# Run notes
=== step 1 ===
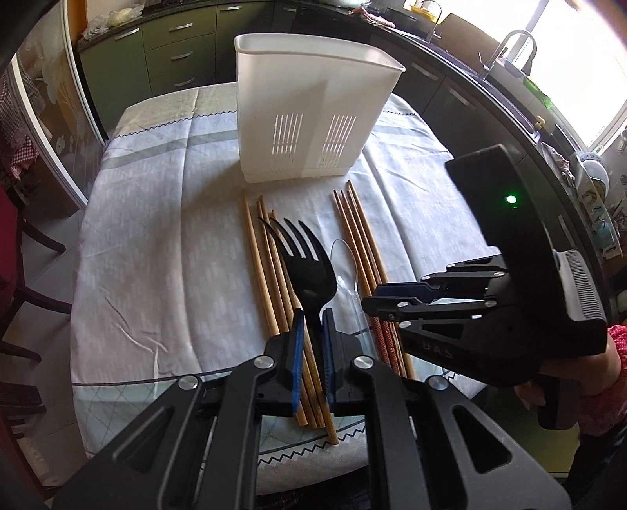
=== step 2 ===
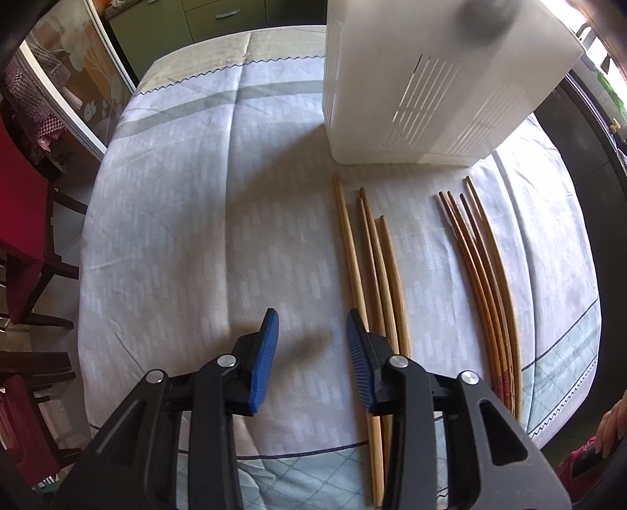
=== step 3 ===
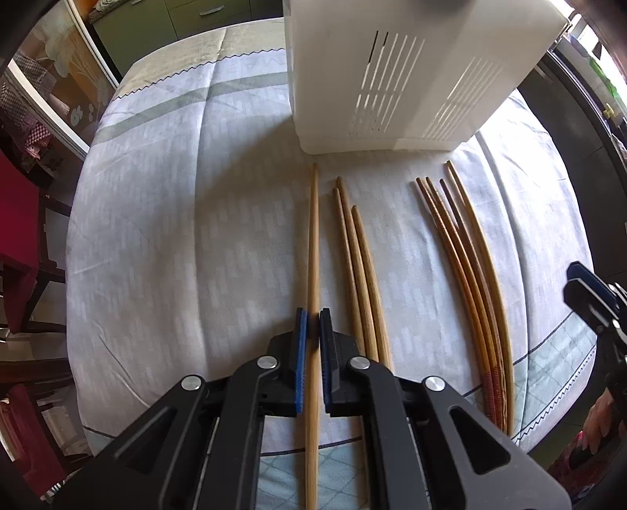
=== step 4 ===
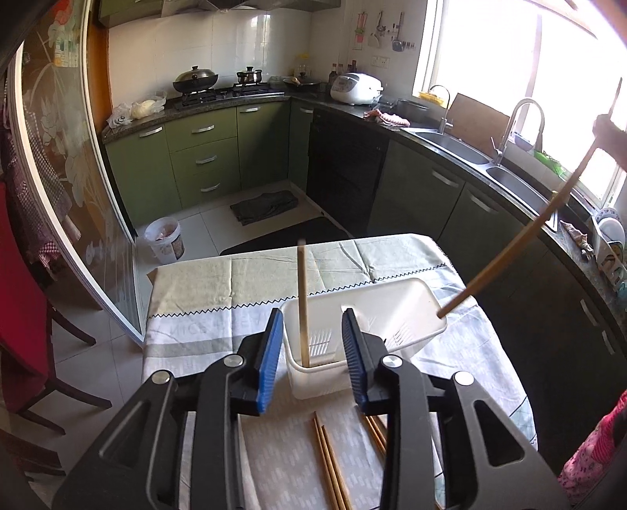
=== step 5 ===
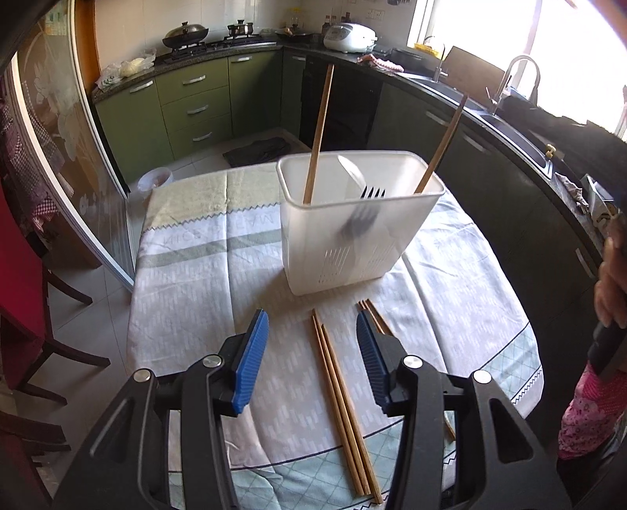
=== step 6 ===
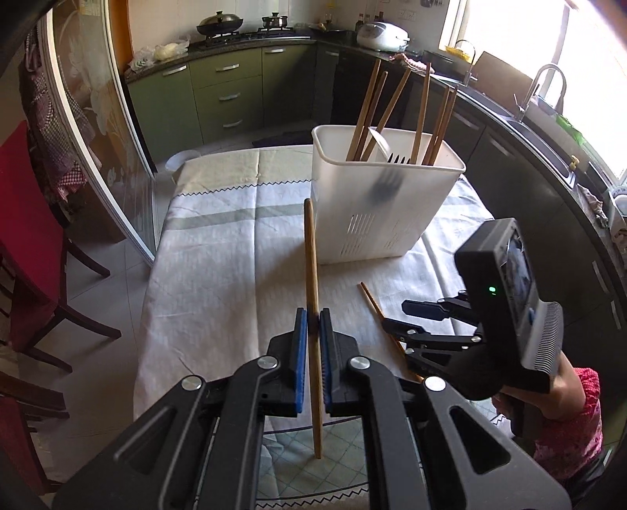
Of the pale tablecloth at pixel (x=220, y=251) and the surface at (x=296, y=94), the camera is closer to the pale tablecloth at pixel (x=220, y=251).
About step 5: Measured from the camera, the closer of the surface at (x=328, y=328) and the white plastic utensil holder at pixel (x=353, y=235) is the white plastic utensil holder at pixel (x=353, y=235).
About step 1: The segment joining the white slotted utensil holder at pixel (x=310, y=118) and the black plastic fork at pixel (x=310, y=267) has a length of 15 centimetres.
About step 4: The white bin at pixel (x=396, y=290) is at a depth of 22 centimetres.
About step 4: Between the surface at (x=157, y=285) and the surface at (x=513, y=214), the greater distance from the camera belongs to the surface at (x=513, y=214).
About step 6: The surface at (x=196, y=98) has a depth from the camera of 118 centimetres.
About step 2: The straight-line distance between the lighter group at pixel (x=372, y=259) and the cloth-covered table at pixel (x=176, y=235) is 13 centimetres.
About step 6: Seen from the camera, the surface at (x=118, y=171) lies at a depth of 74 centimetres.
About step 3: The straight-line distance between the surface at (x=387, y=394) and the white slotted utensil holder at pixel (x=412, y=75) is 13 centimetres.
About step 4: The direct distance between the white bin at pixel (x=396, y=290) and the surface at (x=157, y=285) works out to 39 centimetres.
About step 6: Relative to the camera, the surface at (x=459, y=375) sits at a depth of 13 centimetres.
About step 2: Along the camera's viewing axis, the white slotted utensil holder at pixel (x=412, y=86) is 9 centimetres out.
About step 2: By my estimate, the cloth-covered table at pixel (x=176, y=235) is 14 centimetres from the camera.
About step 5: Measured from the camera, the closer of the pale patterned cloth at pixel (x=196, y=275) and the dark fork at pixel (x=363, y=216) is the dark fork.
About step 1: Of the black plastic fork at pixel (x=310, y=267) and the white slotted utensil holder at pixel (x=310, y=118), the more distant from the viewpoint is the white slotted utensil holder.
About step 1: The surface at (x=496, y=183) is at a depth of 7 centimetres.
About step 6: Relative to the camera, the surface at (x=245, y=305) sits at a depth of 27 centimetres.
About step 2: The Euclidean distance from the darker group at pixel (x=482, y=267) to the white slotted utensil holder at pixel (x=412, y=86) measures 13 centimetres.
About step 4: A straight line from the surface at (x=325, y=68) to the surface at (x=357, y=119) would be 103 centimetres long.
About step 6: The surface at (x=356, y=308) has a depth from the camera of 28 centimetres.
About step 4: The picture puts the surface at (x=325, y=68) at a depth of 155 centimetres.
